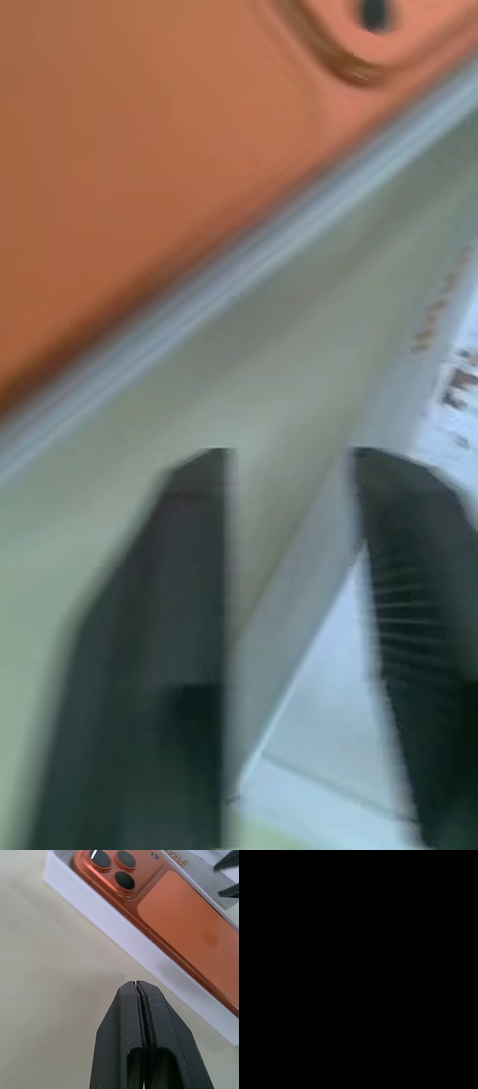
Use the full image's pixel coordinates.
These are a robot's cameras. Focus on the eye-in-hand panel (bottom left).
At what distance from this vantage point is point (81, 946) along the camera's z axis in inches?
4.76

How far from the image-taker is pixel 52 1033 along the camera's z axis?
93 mm

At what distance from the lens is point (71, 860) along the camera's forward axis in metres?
0.113

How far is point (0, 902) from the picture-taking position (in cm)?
10.9

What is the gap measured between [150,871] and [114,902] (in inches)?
1.68

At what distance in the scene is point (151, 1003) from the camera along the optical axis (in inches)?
2.79

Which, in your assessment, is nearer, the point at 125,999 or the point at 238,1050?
the point at 125,999

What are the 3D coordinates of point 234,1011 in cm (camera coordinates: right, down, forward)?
(7.3, 2.7, 12.5)

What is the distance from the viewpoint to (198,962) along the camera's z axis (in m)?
0.121

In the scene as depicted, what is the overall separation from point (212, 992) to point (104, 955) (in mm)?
71

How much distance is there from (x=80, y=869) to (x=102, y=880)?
0.048ft

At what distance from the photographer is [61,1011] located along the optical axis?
0.098 m

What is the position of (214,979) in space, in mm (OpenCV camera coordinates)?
(59, 6, 122)

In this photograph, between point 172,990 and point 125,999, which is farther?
point 172,990

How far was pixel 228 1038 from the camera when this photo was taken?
0.462ft

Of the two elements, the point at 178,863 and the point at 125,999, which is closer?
the point at 125,999

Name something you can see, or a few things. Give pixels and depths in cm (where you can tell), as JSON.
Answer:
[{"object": "phone", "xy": [192, 924]}, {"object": "white box", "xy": [107, 924], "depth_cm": 12.3}]

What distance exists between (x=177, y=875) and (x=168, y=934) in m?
0.061
